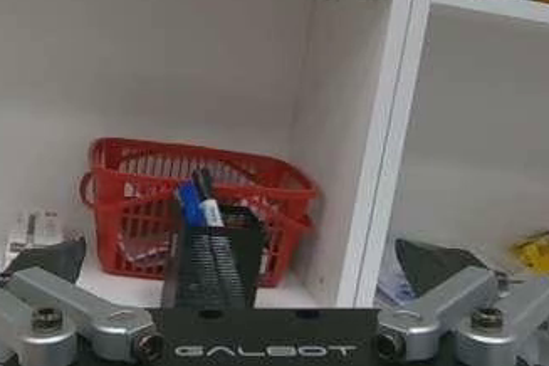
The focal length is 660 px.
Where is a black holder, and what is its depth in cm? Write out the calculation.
Pixel: (212, 264)
Endpoints: (170, 252), (260, 263)
Size in pixels = √((260 - 170)² + (263 - 252)²) = 91 px
True size ≈ 7.7 cm
Distance = focal length × true size / size in pixels = 660 × 7.7 / 91 = 55.8 cm
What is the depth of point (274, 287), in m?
0.719
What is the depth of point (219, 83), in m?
0.841
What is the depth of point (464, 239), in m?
0.925
